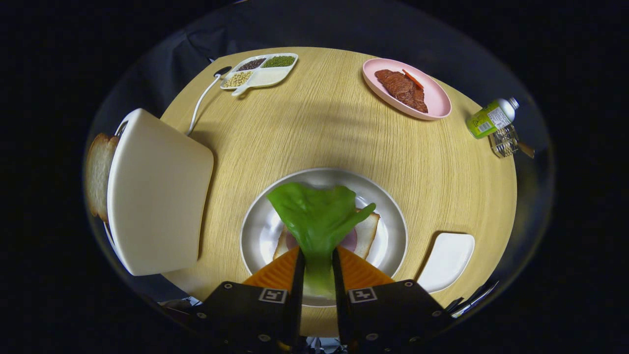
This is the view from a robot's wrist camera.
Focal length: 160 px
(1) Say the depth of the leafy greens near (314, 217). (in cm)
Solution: 14.7 centimeters
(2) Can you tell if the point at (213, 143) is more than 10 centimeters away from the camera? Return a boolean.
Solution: true
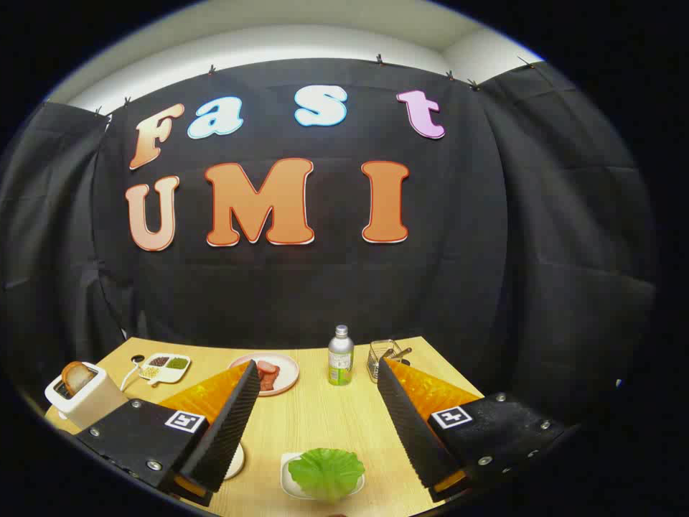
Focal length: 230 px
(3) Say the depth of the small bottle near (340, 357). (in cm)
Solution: 50.8 centimeters
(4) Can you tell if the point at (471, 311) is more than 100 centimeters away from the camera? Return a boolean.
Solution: false
